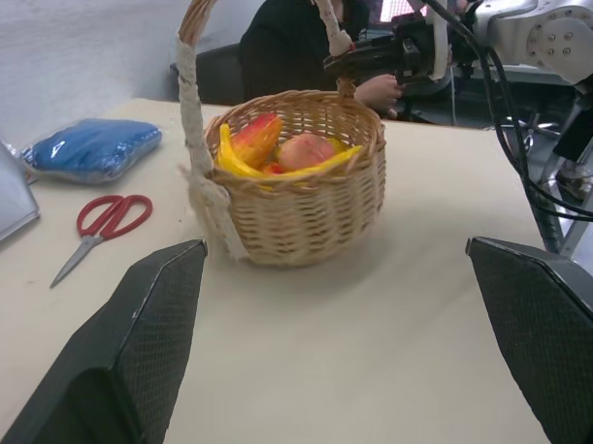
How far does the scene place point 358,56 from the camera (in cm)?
36.9

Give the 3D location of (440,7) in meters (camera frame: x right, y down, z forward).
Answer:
(0.117, -0.176, 0.314)

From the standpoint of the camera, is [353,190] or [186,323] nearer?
[186,323]

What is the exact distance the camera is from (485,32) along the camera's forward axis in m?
0.335

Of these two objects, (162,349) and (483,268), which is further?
(483,268)

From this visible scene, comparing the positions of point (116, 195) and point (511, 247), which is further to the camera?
point (116, 195)

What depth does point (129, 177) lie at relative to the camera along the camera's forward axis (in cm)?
57.2

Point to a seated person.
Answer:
[294, 39]

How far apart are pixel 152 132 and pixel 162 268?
1.987ft

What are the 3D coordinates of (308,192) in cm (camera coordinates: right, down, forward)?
(0.9, -2.3, 30.5)

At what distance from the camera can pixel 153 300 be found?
0.220 feet

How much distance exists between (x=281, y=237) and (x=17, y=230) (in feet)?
1.170

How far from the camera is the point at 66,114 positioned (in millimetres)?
739

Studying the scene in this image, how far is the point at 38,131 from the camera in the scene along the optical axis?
0.692 m

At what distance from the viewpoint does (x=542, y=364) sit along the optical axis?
7.1 centimetres

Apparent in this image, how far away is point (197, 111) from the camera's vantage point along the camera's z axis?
0.285m
